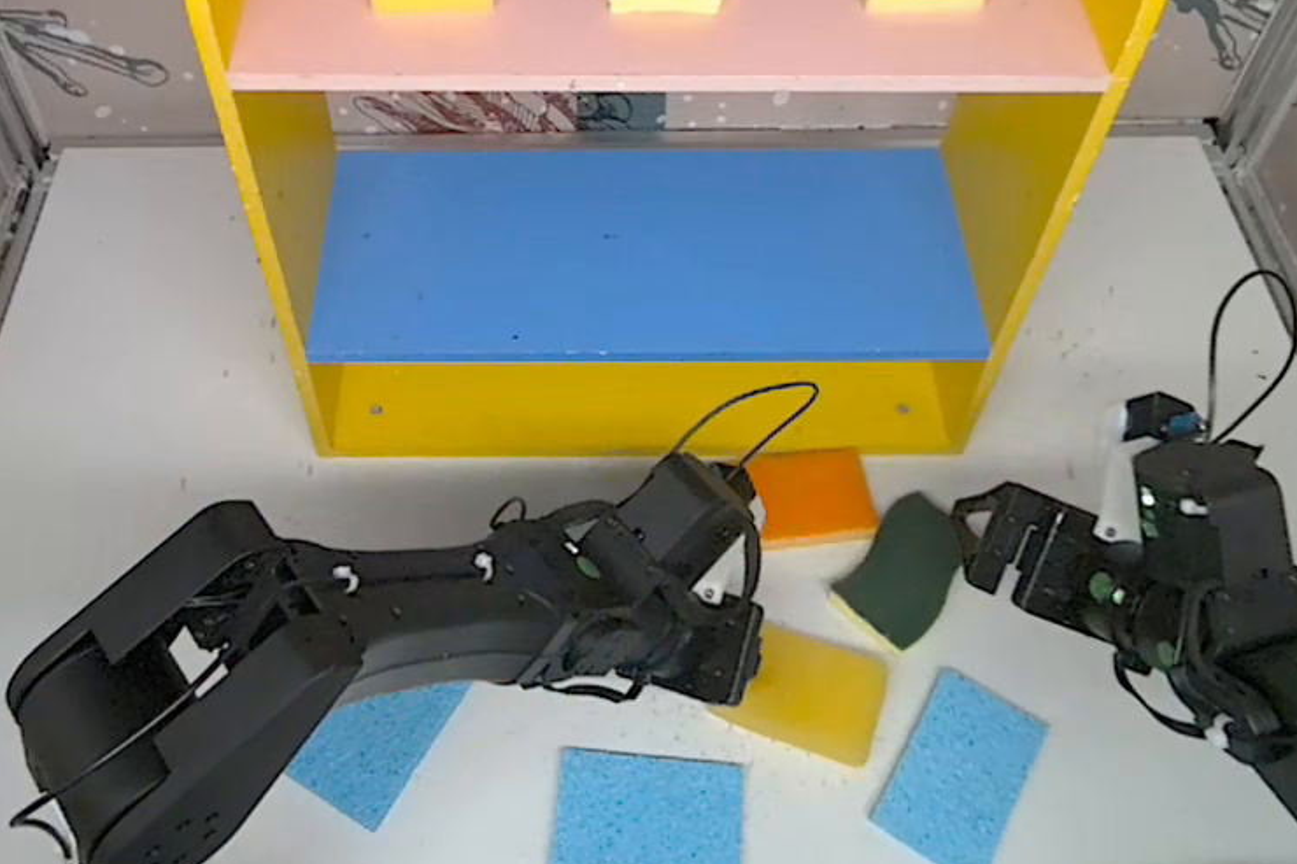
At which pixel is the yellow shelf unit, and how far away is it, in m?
(423, 300), 0.932 m
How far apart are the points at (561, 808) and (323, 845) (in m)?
0.158
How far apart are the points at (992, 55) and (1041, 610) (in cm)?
31.9
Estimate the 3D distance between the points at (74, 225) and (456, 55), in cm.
63.9
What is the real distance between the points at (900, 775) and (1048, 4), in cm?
50.7
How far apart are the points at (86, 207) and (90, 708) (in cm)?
80.0
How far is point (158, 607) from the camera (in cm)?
50.1
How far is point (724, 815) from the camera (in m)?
0.825
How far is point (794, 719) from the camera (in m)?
0.873
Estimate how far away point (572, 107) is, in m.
1.258
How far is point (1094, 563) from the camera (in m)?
0.721
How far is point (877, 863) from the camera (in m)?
0.817
